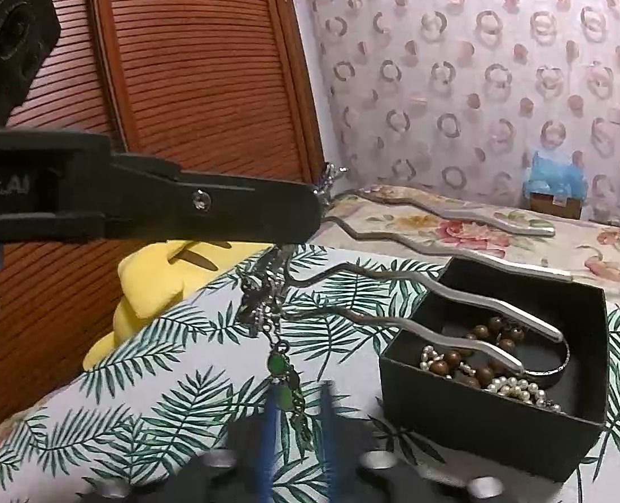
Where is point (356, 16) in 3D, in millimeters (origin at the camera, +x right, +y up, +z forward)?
(302, 1512, 1827)

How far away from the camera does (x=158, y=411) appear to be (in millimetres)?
238

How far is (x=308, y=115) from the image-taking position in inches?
54.70

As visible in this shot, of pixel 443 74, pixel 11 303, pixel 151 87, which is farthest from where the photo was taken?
pixel 443 74

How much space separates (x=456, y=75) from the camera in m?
1.70

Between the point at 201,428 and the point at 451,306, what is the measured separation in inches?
8.48

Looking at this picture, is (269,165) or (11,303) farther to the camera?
(269,165)

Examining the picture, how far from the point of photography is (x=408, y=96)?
1920 millimetres

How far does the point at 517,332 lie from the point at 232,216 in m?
0.21

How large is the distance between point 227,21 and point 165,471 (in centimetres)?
124.3

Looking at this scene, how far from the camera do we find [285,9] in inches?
46.51

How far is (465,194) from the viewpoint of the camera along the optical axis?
1975mm

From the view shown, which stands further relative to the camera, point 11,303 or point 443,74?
point 443,74

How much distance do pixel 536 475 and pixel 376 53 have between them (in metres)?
2.25

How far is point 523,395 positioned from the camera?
18.1cm

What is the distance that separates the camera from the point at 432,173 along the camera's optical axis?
204.9cm

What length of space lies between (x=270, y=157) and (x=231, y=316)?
3.194 ft

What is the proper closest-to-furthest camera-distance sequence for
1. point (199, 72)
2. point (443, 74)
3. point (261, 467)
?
point (261, 467) → point (199, 72) → point (443, 74)

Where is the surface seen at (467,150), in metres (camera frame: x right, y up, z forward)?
(0.928, 0.630, 1.860)

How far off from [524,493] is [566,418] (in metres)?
0.06

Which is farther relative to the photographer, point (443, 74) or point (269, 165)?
point (443, 74)

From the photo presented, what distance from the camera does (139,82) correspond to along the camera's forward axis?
2.532 feet

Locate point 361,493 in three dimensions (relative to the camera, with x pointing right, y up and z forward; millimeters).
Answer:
(12, -53, 63)
